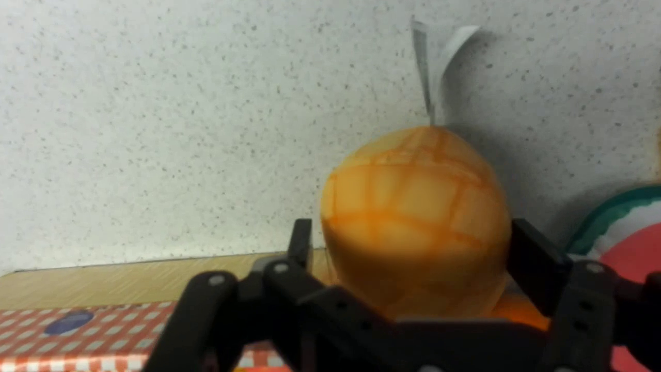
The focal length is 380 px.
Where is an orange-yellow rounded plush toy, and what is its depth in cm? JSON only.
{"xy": [416, 225], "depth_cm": 12.6}
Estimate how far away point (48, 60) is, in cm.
19.7
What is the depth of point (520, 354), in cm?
8.5
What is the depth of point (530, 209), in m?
0.205
